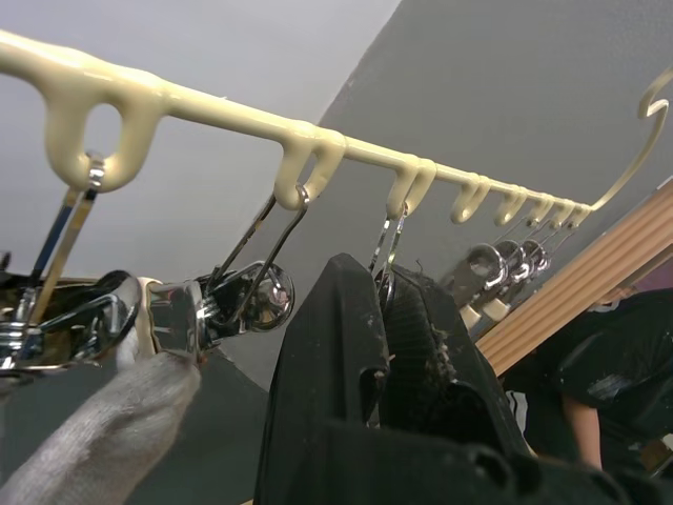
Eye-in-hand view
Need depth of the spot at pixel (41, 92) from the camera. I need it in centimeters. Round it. 7 cm.
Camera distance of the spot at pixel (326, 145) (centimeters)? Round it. 10 cm.
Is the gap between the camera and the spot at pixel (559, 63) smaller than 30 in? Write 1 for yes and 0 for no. 1
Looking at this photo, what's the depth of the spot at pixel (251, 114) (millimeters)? 90 mm.
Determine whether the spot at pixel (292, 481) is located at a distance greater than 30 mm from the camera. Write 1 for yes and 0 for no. 1
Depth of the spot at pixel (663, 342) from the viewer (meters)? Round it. 0.94 m.
